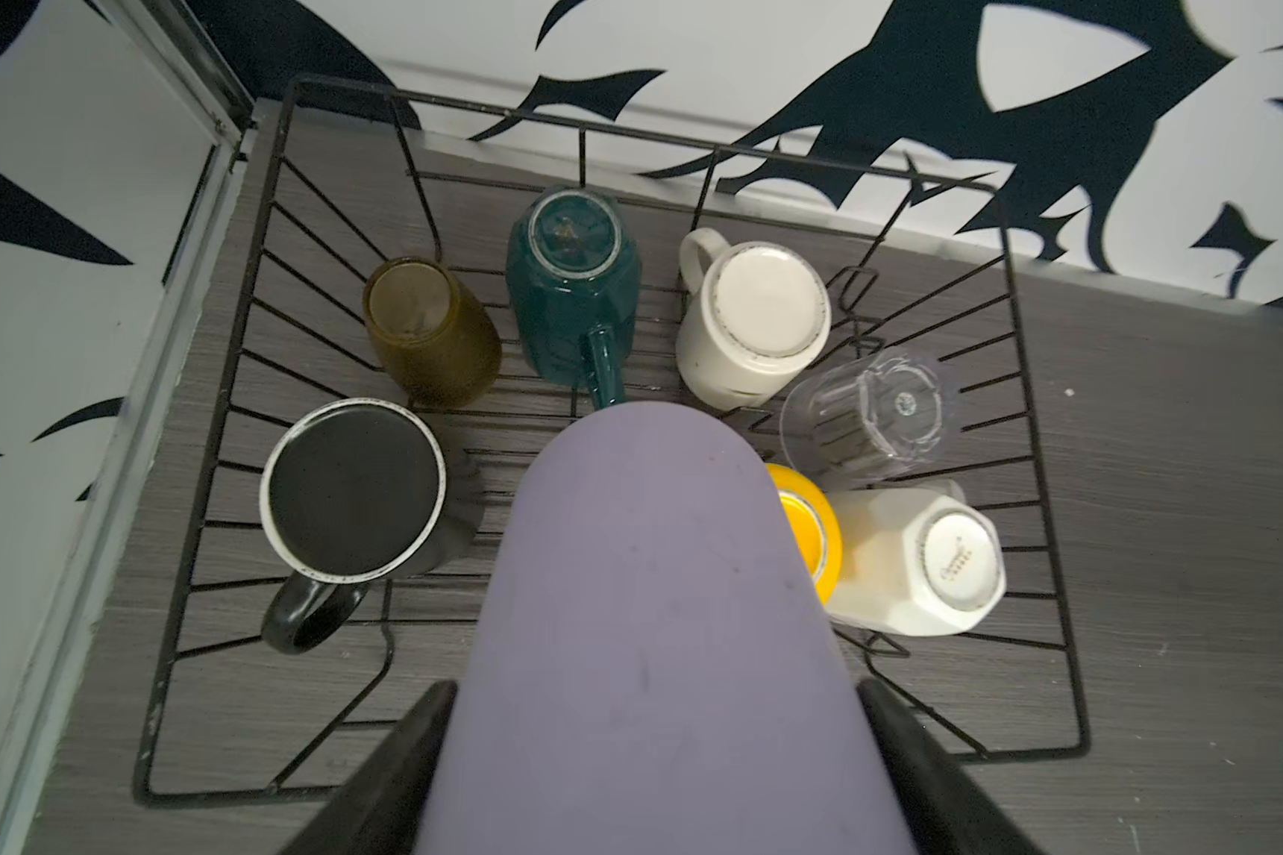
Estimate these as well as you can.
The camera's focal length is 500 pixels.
is the glossy yellow mug at 427,321 more than 1 inch across -> yes
Which horizontal direction must the black mug at 373,508 itself travel to be centred in the picture? -> right
which way must the glossy yellow mug at 427,321 travel sideways to end up centred in the photo? -> right
Which direction in the image, down or up, should the black mug at 373,508 be moved toward the glossy yellow mug at 427,321? -> up
